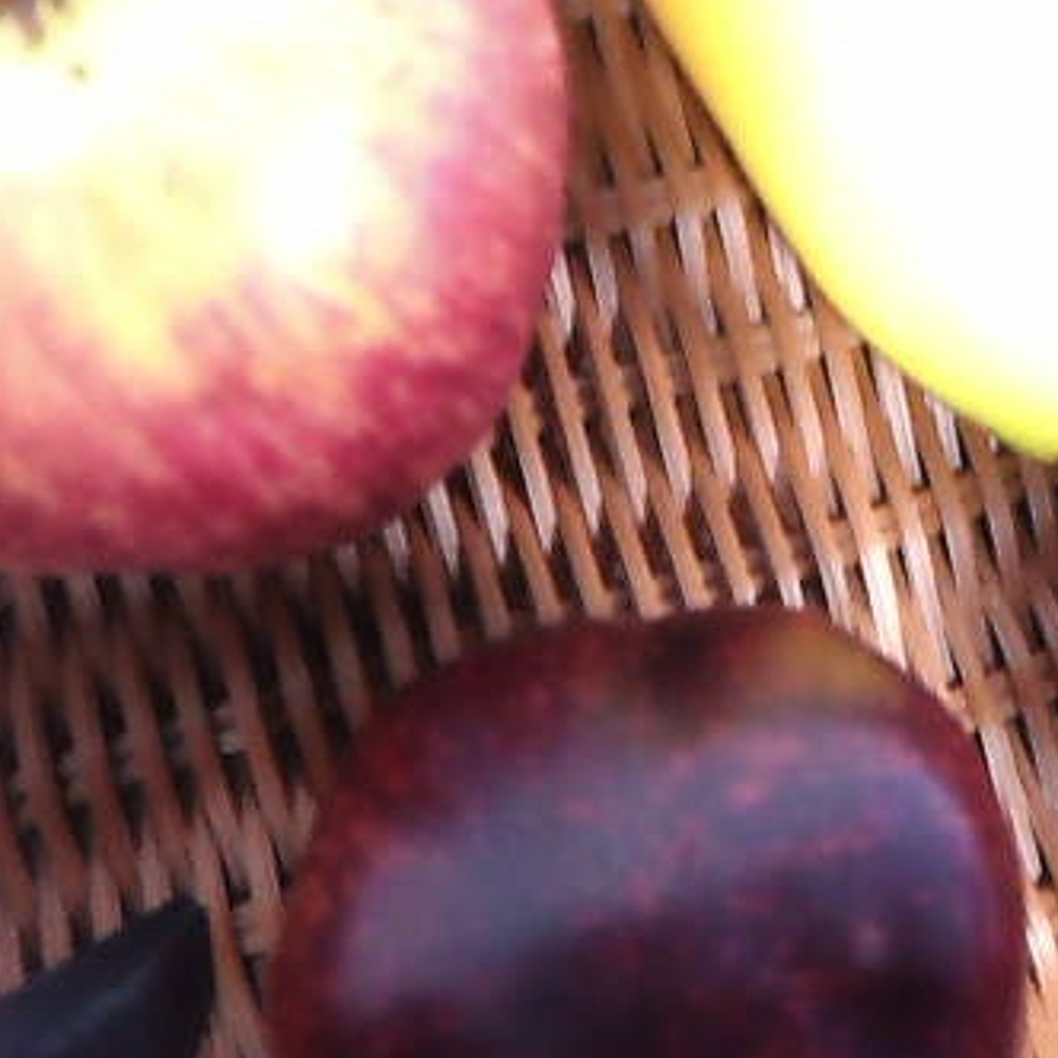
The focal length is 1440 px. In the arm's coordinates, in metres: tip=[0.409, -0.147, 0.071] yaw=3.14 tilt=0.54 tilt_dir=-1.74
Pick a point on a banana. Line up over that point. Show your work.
Banana: pixel (903, 103)
Going straight down, the gripper lands at: (730, 929)
Error right in the picture: about 0.016 m
Error up in the picture: about 0.073 m
Picture right, in the arm's axes = (cos(yaw), sin(yaw)) = (cos(3.14), sin(3.14)) = (-1.000, 0.002)
Picture up, in the arm's axes = (-sin(yaw), cos(yaw)) = (-0.002, -1.000)
Move = error right * picture right + error up * picture up = 0.016 * (-1.000, 0.002) + 0.073 * (-0.002, -1.000) = (-0.016, -0.073) m
Goal = tip + move = (0.409, -0.147) + (-0.016, -0.073) = (0.393, -0.220) m
Length of the move = sqrt((-0.016)^2 + (-0.073)^2) = 0.075 m
Already lined up (within 0.02 m)? 0.075 >= 0.02, so no
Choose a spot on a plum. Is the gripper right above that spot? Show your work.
Plum: pixel (654, 970)
Going straight down, the gripper lands at: (730, 929)
Error right in the picture: about -0.007 m
Error up in the picture: about -0.002 m
Picture right, in the arm's axes = (cos(yaw), sin(yaw)) = (cos(3.14), sin(3.14)) = (-1.000, 0.002)
Picture up, in the arm's axes = (-sin(yaw), cos(yaw)) = (-0.002, -1.000)
Move = error right * picture right + error up * picture up = -0.007 * (-1.000, 0.002) + (-0.002) * (-0.002, -1.000) = (0.007, 0.002) m
Goal = tip + move = (0.409, -0.147) + (0.007, 0.002) = (0.416, -0.145) m
Length of the move = sqrt(0.007^2 + 0.002^2) = 0.007 m
Lined up (within 0.02 m)? 0.007 < 0.02, so yes
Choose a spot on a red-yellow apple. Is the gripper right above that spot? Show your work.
Red-yellow apple: pixel (90, 167)
Going straight down, the gripper lands at: (730, 929)
Error right in the picture: about -0.043 m
Error up in the picture: about 0.049 m
Picture right, in the arm's axes = (cos(yaw), sin(yaw)) = (cos(3.14), sin(3.14)) = (-1.000, 0.002)
Picture up, in the arm's axes = (-sin(yaw), cos(yaw)) = (-0.002, -1.000)
Move = error right * picture right + error up * picture up = -0.043 * (-1.000, 0.002) + 0.049 * (-0.002, -1.000) = (0.043, -0.049) m
Goal = tip + move = (0.409, -0.147) + (0.043, -0.049) = (0.452, -0.196) m
Length of the move = sqrt(0.043^2 + (-0.049)^2) = 0.065 m
Lined up (within 0.02 m)? 0.065 >= 0.02, so no
